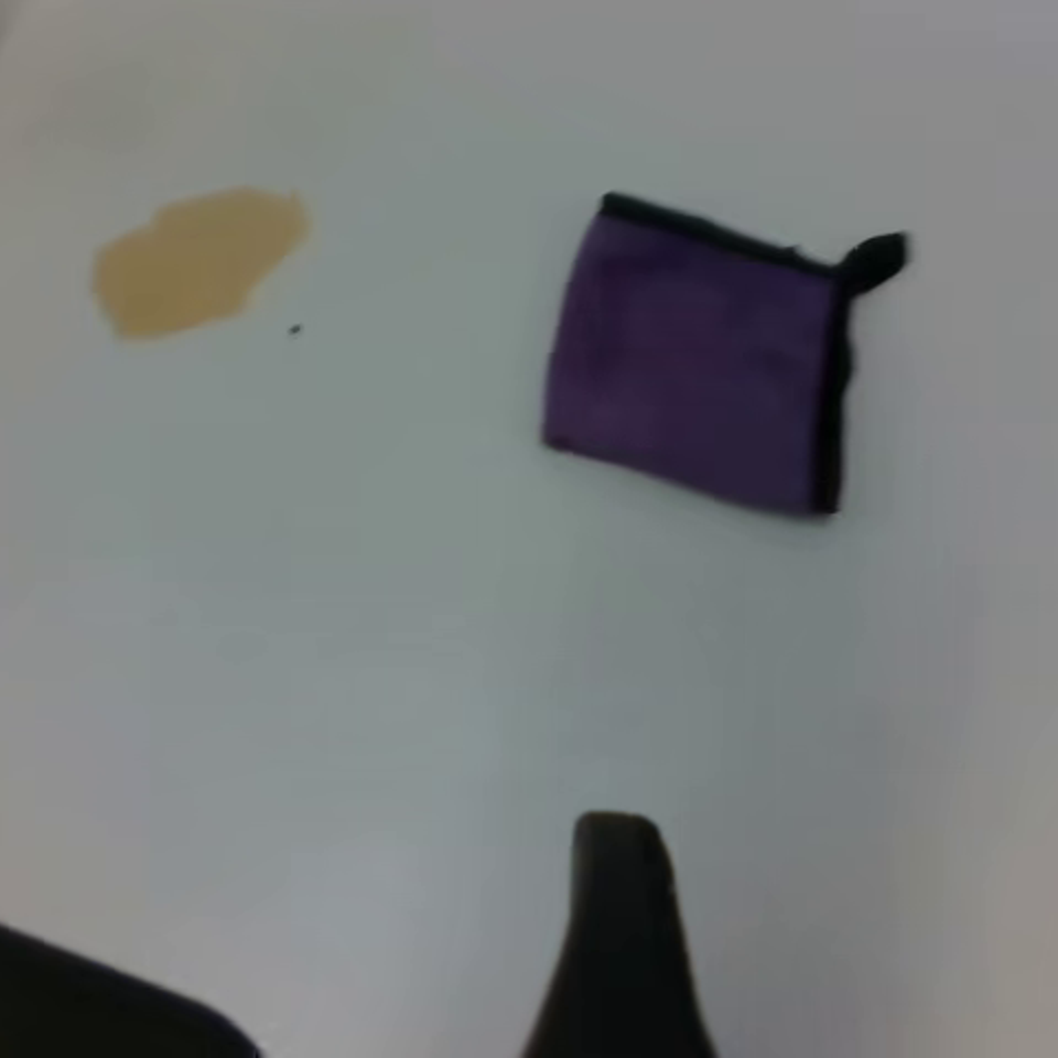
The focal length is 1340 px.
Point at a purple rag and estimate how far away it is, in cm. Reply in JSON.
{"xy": [697, 364], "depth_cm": 50.4}
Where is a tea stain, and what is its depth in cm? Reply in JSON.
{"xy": [197, 261], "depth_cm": 53.0}
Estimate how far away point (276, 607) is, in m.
0.47
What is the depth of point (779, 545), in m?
0.49
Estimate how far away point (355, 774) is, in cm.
45.0
